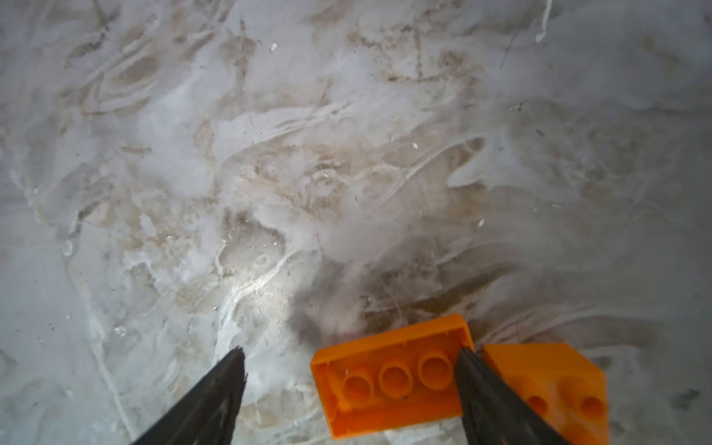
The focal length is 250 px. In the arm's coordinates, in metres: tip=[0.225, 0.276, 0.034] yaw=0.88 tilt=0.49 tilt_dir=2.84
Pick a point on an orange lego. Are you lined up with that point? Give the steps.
Orange lego: pixel (384, 377)
Spot straight below the gripper: (349, 357)
Gap right in the image: about 0.013 m
Gap up in the image: about -0.005 m
Image right, in the arm's axes = (cos(yaw), sin(yaw)) = (cos(0.88), sin(0.88)) = (0.637, 0.771)
Image up, in the arm's axes = (-sin(yaw), cos(yaw)) = (-0.771, 0.637)
Move = gap right * image right + gap up * image up = 0.013 * (0.637, 0.771) + (-0.005) * (-0.771, 0.637) = (0.012, 0.007) m
New position = tip + move = (0.225, 0.276) + (0.012, 0.007) = (0.237, 0.283) m
Distance to move = sqrt(0.012^2 + 0.007^2) = 0.014 m
Lined up (within 0.02 m)? 0.014 < 0.02, so yes
